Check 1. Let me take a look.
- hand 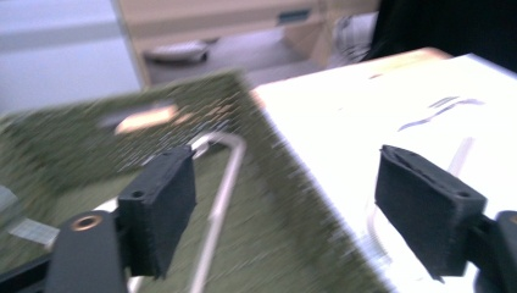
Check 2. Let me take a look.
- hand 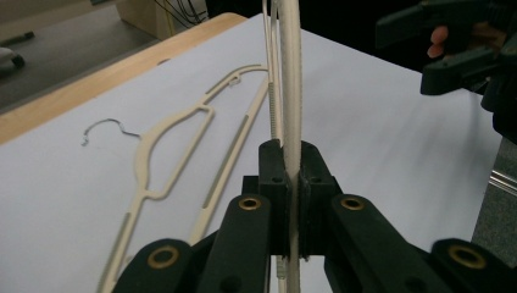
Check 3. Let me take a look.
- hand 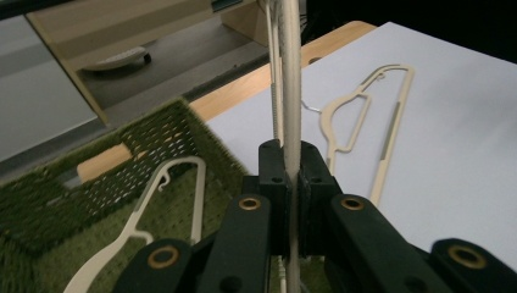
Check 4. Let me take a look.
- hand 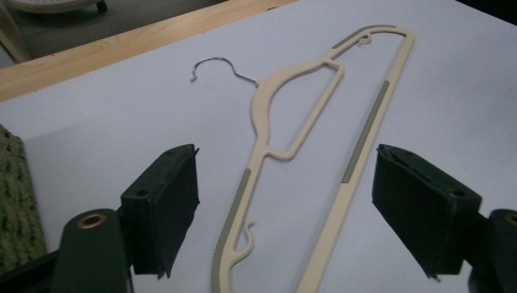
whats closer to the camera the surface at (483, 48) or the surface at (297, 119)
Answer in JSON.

{"answer": "surface at (297, 119)"}

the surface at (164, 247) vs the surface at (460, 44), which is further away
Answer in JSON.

{"answer": "surface at (460, 44)"}

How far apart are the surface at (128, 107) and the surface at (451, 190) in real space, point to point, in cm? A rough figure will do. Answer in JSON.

{"answer_cm": 27}

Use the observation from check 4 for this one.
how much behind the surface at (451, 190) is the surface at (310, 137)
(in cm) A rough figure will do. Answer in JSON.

{"answer_cm": 18}

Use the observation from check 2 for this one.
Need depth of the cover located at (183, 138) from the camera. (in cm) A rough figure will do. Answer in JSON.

{"answer_cm": 35}

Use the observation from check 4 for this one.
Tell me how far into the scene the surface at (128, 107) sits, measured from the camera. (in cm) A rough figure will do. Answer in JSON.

{"answer_cm": 27}

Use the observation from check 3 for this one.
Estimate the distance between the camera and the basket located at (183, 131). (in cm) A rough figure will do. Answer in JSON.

{"answer_cm": 38}

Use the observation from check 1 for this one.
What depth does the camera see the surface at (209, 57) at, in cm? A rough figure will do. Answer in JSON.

{"answer_cm": 195}

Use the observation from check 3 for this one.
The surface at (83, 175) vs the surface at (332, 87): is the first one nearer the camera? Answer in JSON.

{"answer": true}

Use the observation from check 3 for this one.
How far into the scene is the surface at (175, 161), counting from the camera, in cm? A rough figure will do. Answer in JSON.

{"answer_cm": 39}

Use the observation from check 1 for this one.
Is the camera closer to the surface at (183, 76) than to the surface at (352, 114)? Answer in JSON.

{"answer": false}

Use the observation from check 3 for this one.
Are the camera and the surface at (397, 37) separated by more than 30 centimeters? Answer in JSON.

{"answer": true}

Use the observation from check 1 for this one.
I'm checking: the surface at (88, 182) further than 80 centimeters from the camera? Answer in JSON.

{"answer": false}

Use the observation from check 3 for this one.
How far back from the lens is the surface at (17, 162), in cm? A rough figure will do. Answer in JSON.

{"answer_cm": 126}

